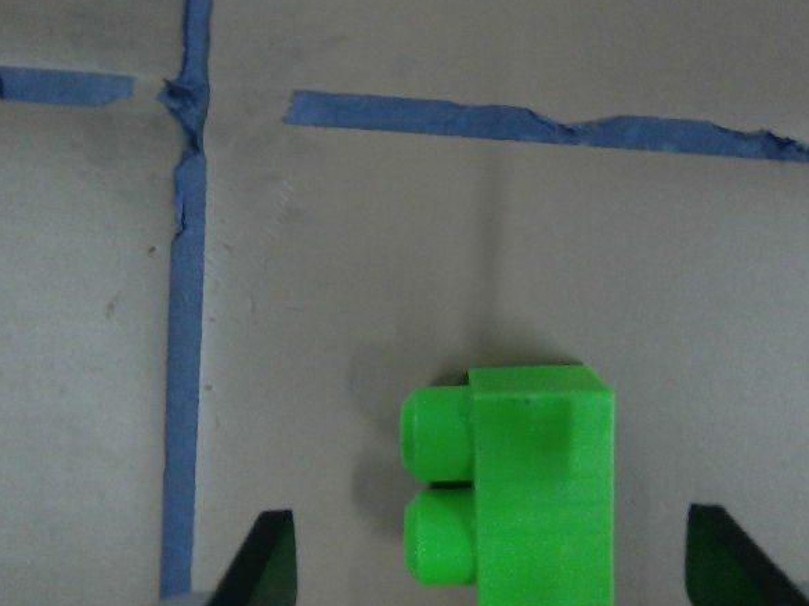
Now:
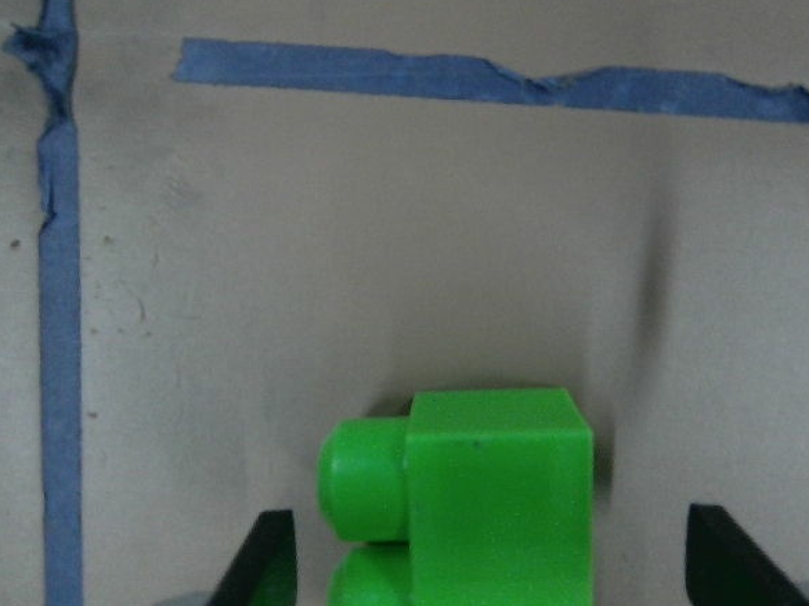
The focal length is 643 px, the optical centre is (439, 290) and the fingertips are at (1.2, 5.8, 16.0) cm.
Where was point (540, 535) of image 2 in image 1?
[574, 476]
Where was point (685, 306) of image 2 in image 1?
[681, 300]
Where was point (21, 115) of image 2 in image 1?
[162, 149]
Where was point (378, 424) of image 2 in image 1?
[446, 389]
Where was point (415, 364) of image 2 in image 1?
[469, 346]
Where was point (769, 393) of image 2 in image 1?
[747, 369]
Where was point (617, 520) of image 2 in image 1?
[628, 471]
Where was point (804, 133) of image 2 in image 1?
[772, 167]
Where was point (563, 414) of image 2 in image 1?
[591, 382]
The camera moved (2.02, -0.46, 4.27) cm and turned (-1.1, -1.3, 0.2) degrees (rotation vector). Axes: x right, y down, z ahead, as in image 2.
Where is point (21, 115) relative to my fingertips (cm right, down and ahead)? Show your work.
Same point in image 1: (162, 149)
Lens distortion: small
With the camera's turn undone = (162, 149) rotated by (1.1, 1.3, -0.2) degrees = (177, 138)
Parallax in x = 177 - 21 = 156 px
Pixels from centre = 177 - 439 = -262 px
Depth = (focal length × move right - pixels from centre × move ahead) / parallax = (643 × 2.02 - (-262) × 4.27) / 156 = (1298.86 - (-1118.74)) / 156 = 2417.6 / 156 = 15.5 cm
Right of the camera = (x - centre x) × depth / focal length = (21 - 439) × 15.5 / 643 = -10.1 cm
Down from the camera = (y - centre y) × depth / focal length = (115 - 290) × 15.5 / 643 = -4.2 cm
From the fingertips = (right, down, depth) - fingertips = (-10.1, -4.2, 15.5) - (1.2, 5.8, 16.0) = (-11.3, -10.0, -0.5) cm
If I closed now, would that point be between the fingertips? no
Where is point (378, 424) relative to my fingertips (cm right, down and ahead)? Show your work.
Same point in image 1: (446, 389)
Lens distortion: small
With the camera's turn undone = (446, 389) rotated by (1.1, 1.3, -0.2) degrees = (461, 376)
Parallax in x = 461 - 378 = 83 px
Pixels from centre = 461 - 439 = 22 px
Depth = (focal length × move right - pixels from centre × move ahead) / parallax = (643 × 2.02 - 22 × 4.27) / 83 = (1298.86 - 93.94) / 83 = 1204.92 / 83 = 14.5 cm
Right of the camera = (x - centre x) × depth / focal length = (378 - 439) × 14.5 / 643 = -1.4 cm
Down from the camera = (y - centre y) × depth / focal length = (424 - 290) × 14.5 / 643 = 3.0 cm
From the fingertips = (right, down, depth) - fingertips = (-1.4, 3.0, 14.5) - (1.2, 5.8, 16.0) = (-2.6, -2.8, -1.5) cm
If I closed now, would that point be between the fingertips? no
